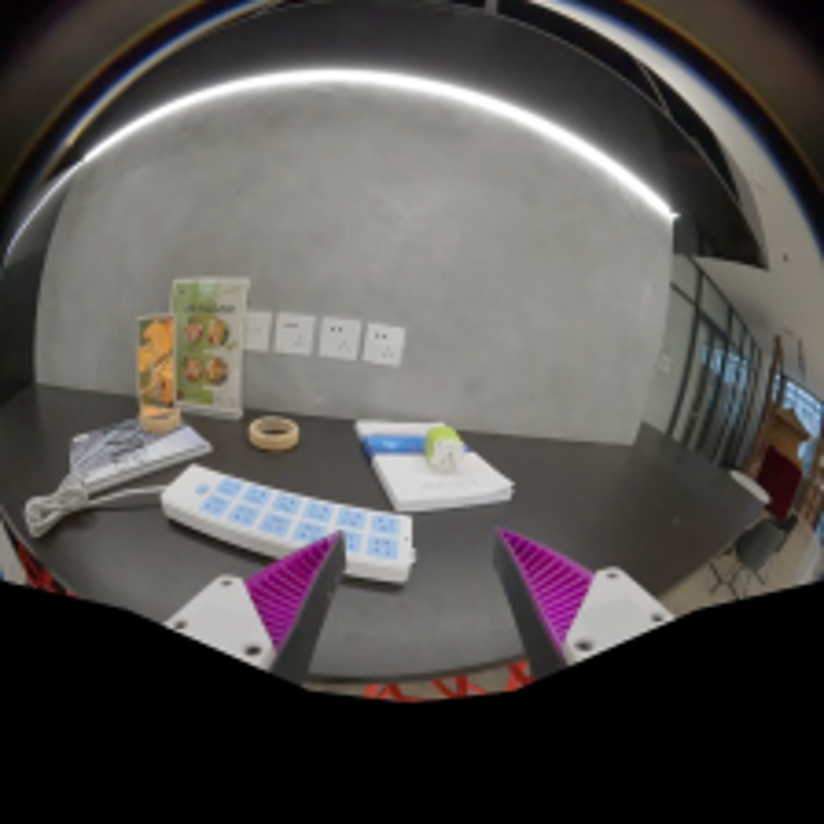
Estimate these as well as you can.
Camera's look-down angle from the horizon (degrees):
19°
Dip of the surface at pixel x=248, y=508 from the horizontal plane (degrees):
3°
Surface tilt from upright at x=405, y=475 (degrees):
89°
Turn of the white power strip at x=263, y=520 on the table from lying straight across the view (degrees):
0°
